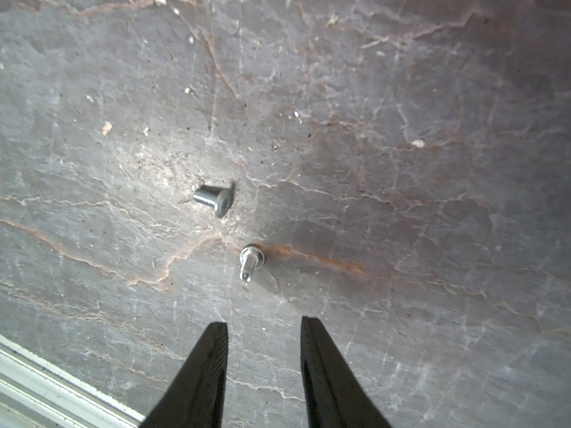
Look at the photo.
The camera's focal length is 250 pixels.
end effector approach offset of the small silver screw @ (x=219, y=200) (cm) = 2.9
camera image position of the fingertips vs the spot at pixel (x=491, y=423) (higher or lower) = higher
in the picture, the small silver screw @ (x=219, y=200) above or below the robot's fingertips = above
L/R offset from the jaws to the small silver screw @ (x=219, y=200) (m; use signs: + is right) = -0.020
